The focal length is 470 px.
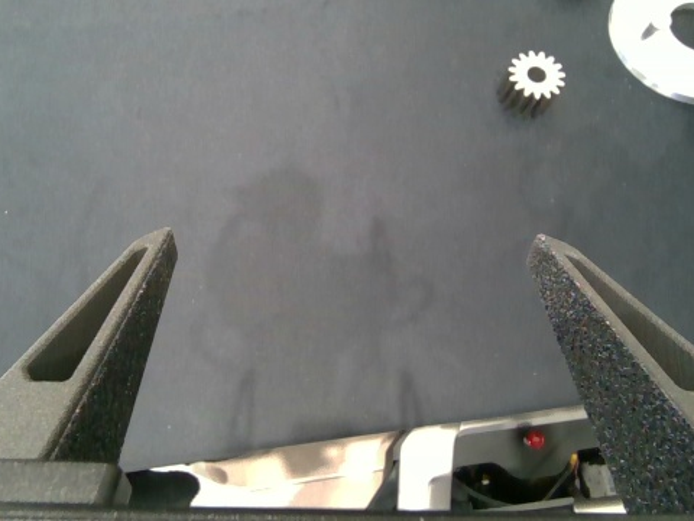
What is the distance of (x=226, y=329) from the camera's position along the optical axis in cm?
32.1

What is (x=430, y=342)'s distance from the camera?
32.9 cm

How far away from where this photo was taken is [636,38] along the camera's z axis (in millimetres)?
402

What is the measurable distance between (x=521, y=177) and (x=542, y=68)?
8.4 centimetres

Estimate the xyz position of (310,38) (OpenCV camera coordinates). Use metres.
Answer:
(-0.031, -0.186, 0.391)

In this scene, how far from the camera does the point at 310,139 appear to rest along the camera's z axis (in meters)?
0.366

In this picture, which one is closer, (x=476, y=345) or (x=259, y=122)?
(x=476, y=345)

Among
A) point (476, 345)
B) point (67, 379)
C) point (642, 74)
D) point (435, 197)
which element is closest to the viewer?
point (67, 379)

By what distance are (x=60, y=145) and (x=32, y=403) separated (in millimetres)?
350

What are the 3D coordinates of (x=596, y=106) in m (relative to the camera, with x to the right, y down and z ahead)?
(0.199, -0.124, 0.389)

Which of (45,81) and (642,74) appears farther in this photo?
(642,74)

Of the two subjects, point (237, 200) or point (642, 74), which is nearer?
point (237, 200)

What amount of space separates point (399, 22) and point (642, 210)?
0.244m

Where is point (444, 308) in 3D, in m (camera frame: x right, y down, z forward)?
(0.068, 0.034, 0.336)

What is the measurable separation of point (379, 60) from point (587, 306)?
33.7 cm

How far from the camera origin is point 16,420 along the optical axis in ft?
0.213

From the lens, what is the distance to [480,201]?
36.1 cm

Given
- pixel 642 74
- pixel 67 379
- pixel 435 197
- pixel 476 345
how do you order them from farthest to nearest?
1. pixel 642 74
2. pixel 435 197
3. pixel 476 345
4. pixel 67 379

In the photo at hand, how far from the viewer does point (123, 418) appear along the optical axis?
8.8 cm

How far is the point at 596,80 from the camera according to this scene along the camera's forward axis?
0.395 meters

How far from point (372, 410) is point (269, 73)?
27.3 centimetres

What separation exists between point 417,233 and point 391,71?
141 millimetres

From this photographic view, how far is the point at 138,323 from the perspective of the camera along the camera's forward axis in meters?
0.095
